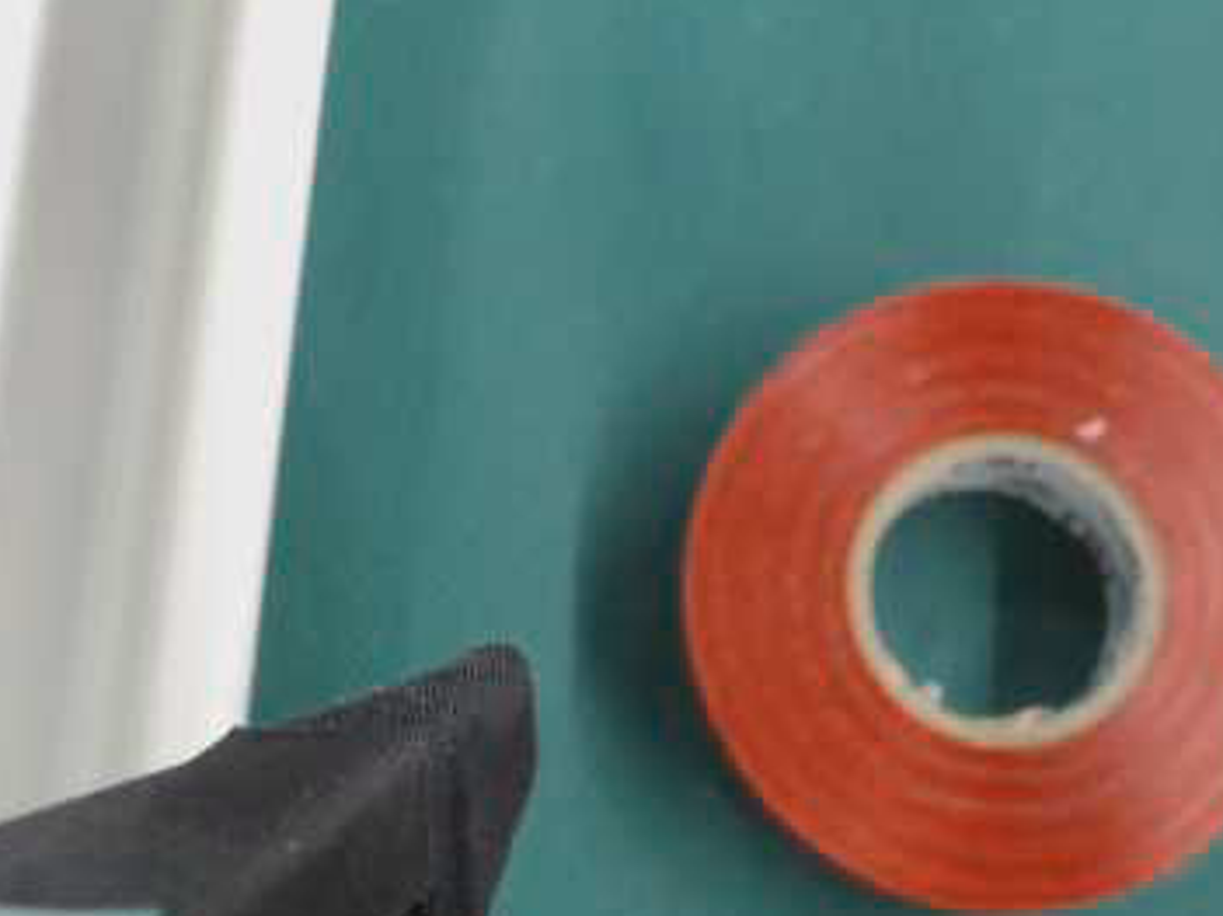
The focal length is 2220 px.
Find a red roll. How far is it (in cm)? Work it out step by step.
Position in the image: (1050, 395)
Opposite edges: (866, 883), (1123, 308)
Size in pixels = sqrt((1123 - 866)^2 + (883 - 308)^2) = 630 px
Physical size ≈ 7.3 cm
Depth = focal length * physical size / size in pixels = 2220 * 7.3 / 630 = 25.7 cm
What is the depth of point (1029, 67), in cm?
28.3
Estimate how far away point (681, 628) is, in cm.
26.6
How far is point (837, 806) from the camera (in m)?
0.25
